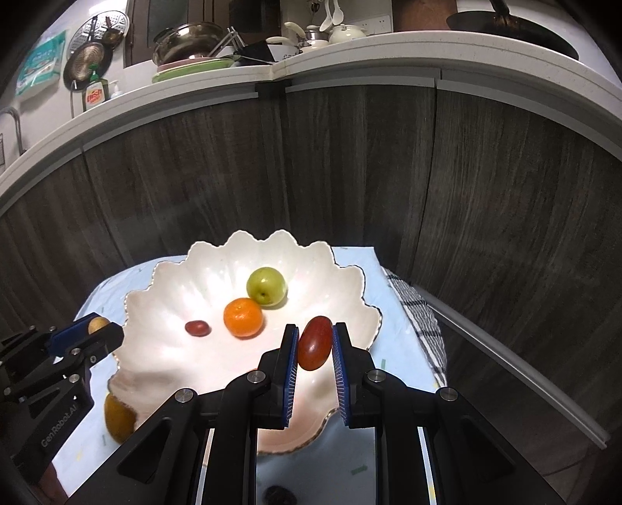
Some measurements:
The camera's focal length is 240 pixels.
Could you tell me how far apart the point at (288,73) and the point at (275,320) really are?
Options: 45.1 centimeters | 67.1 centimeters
45.1 centimeters
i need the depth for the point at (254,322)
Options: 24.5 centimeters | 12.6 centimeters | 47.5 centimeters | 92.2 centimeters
24.5 centimeters
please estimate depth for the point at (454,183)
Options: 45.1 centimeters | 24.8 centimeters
24.8 centimeters
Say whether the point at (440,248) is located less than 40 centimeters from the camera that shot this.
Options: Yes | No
Yes
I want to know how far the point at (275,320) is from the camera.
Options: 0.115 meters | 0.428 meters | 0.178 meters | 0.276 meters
0.276 meters
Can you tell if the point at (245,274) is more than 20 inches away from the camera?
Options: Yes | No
No
